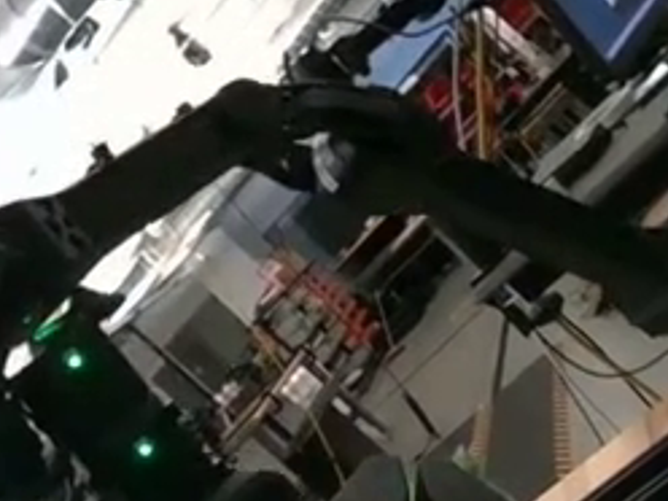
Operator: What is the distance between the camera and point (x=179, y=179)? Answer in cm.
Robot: ~51.7 cm
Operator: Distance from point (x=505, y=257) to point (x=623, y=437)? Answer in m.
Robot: ~0.460 m
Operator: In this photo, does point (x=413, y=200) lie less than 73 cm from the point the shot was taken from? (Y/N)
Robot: Y
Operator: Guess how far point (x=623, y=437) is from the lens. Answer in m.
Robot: ~0.789 m
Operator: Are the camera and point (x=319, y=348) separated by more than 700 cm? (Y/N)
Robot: N
